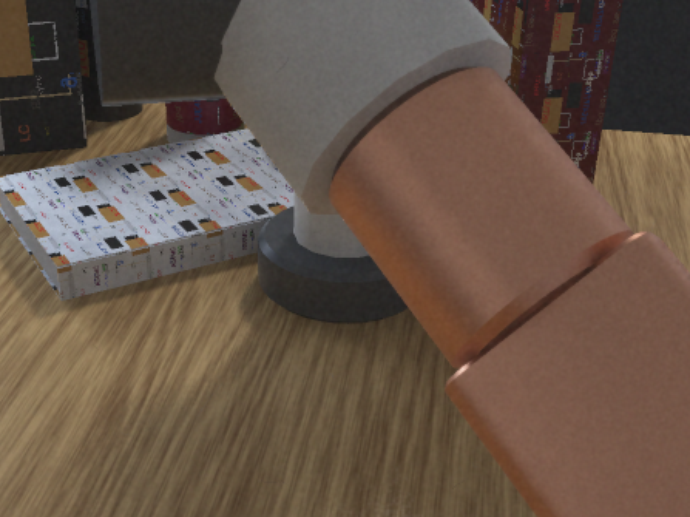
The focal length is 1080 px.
The distance from the camera to the box located at [11, 37] is 814 mm.
The estimated distance from the box located at [11, 37] to point [130, 19] is 608 mm.
Seen from the camera, the book located at [144, 210] lies at a depth of 724 mm.
Measured from the camera, the closer of point [130, 19] and point [30, 198] is point [130, 19].
Seen from the camera, point [567, 391] lies at a depth of 236 mm.
The distance between the lens and point [76, 224] is 703 mm.
The depth of point [162, 209] is 727 mm.
